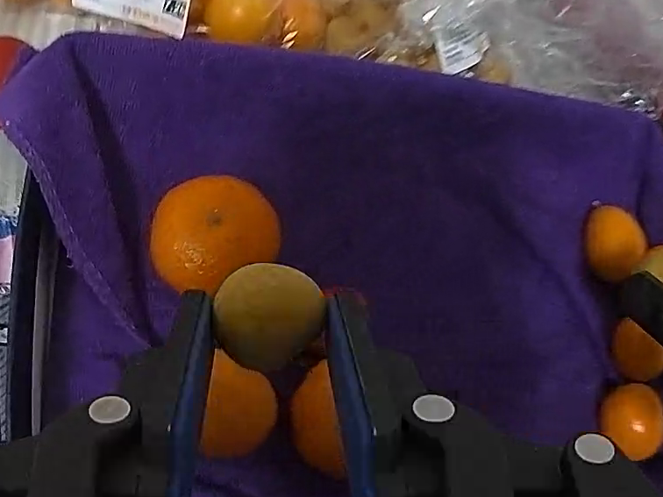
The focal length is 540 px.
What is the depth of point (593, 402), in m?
0.194
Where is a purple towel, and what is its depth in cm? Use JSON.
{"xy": [409, 159], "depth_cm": 23.2}
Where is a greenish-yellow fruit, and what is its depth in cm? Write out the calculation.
Location: (269, 316)
Endpoints: (227, 354), (306, 275)
Span in pixels = √((306 - 227)² + (354 - 275)²) = 112 px
Actual span ≈ 2.4 cm
Depth = focal length · actual span / span in pixels = 540 · 2.4 / 112 = 11.6 cm
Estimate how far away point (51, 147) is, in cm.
15.9
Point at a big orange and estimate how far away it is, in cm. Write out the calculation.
Location: (214, 233)
Endpoints: (151, 263), (267, 200)
Span in pixels = √((267 - 151)² + (263 - 200)²) = 132 px
Actual span ≈ 4.1 cm
Depth = focal length · actual span / span in pixels = 540 · 4.1 / 132 = 16.8 cm
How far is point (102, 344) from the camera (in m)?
0.155
